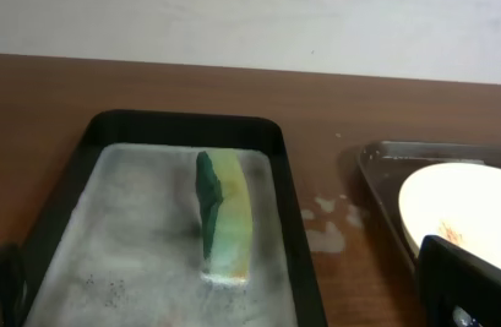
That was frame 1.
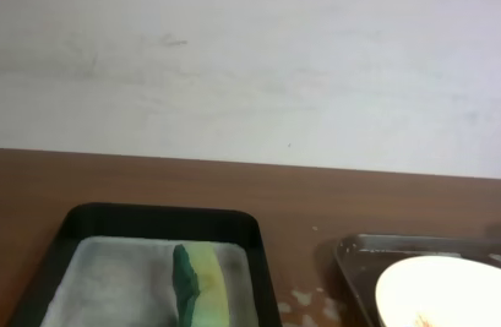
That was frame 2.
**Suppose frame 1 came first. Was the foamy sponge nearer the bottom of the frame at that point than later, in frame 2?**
No

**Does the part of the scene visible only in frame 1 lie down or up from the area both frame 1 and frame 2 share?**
Down

